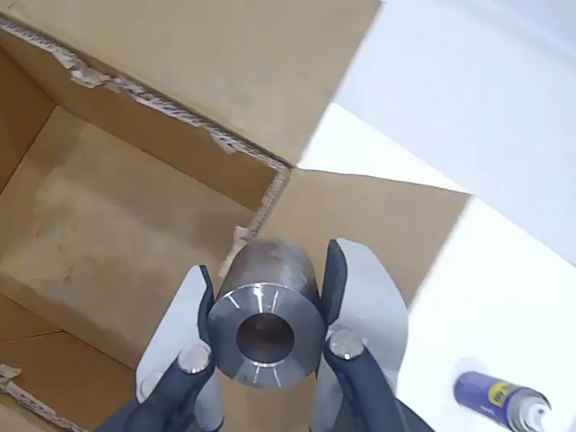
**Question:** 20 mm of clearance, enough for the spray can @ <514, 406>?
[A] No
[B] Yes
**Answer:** [A]

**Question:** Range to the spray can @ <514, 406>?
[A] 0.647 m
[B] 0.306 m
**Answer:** [B]

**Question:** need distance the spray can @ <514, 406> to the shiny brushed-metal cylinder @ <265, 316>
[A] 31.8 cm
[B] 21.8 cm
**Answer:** [A]

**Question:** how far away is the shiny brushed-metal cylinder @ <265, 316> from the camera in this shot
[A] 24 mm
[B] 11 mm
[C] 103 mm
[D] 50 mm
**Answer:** [C]

